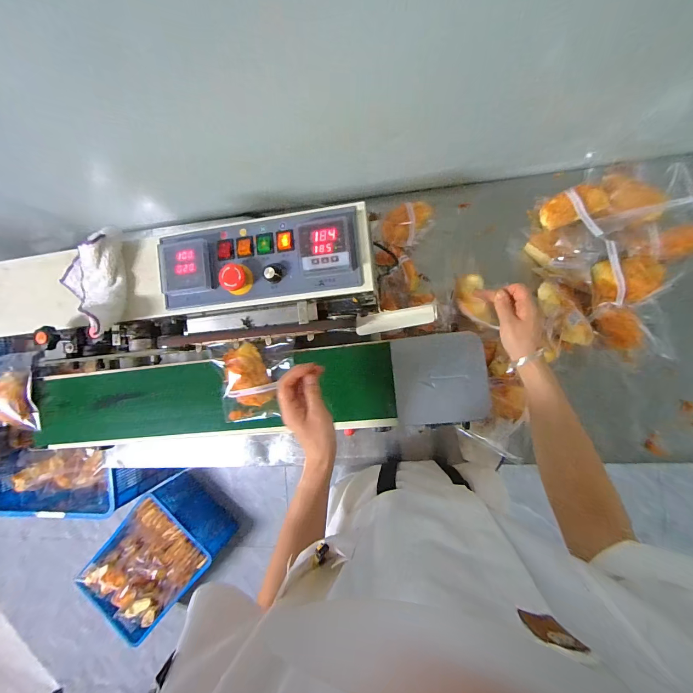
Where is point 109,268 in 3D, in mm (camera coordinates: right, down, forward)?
(-362, -118, 494)

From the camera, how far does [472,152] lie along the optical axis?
0.631m

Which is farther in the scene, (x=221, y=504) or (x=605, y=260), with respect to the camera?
(x=221, y=504)

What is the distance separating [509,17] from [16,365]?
1.099 metres

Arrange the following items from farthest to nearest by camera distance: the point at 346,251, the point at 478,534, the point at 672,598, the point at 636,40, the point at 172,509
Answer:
the point at 172,509 > the point at 636,40 > the point at 346,251 > the point at 478,534 > the point at 672,598

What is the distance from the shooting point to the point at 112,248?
19.30 inches

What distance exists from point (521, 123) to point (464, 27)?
0.185 meters

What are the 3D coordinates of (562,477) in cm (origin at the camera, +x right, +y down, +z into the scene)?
(29.0, 17.5, 43.3)

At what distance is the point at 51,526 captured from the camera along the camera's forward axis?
57.23 inches

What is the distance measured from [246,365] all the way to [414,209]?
1.472 ft

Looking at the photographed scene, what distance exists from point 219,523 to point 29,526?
852mm

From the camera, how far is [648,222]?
0.583 meters

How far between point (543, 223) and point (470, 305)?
0.729ft

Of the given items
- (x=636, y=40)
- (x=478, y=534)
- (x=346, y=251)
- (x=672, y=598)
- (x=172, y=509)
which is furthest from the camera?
(x=172, y=509)

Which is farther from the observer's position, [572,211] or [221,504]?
[221,504]

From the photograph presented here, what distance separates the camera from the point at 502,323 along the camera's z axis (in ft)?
1.588

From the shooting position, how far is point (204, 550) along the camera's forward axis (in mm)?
1292

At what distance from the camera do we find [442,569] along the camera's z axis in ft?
0.896

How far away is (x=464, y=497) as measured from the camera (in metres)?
0.391

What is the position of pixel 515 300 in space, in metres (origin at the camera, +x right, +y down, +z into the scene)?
(0.252, -0.069, 0.484)

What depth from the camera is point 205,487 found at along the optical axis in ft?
4.677

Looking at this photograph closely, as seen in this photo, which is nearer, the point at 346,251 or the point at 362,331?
the point at 346,251

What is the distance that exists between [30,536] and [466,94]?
223.6 cm
